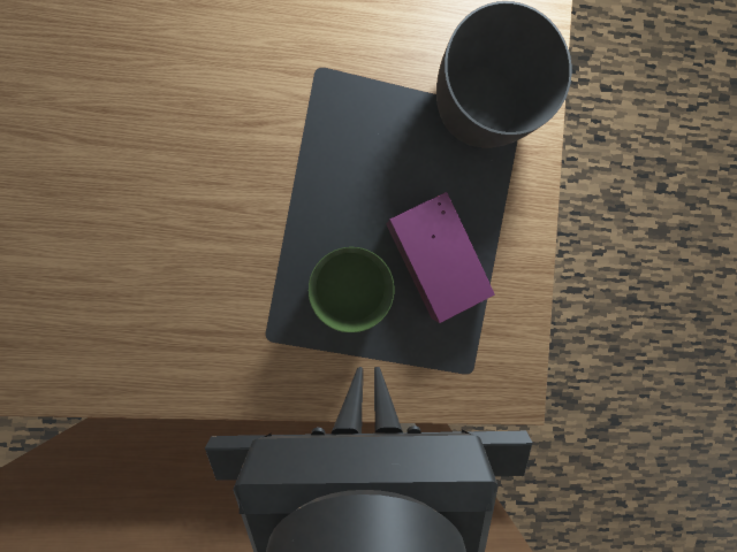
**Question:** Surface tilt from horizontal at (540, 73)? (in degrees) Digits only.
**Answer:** 78

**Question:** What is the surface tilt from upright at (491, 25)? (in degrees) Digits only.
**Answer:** 7

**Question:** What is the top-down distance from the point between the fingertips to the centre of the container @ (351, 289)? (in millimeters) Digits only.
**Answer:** 26

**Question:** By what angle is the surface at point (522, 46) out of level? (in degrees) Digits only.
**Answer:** 78

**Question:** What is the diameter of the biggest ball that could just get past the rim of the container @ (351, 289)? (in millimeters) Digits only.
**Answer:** 114

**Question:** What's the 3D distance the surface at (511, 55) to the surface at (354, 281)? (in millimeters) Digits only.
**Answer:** 424

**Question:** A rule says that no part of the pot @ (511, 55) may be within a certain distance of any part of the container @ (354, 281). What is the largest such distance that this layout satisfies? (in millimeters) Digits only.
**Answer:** 214

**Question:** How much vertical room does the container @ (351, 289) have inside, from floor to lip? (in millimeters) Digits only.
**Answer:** 71

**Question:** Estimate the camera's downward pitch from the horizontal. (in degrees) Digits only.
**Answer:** 85

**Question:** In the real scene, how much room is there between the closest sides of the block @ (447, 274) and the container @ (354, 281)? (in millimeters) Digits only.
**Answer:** 37

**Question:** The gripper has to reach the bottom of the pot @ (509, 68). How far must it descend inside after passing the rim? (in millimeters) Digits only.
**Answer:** 91

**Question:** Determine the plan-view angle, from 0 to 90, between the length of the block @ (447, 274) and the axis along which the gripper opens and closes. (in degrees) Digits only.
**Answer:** 66

